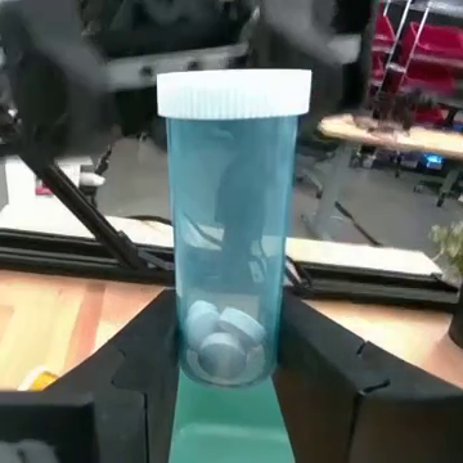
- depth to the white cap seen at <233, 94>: 6.3 cm
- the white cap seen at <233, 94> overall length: 2.5 cm
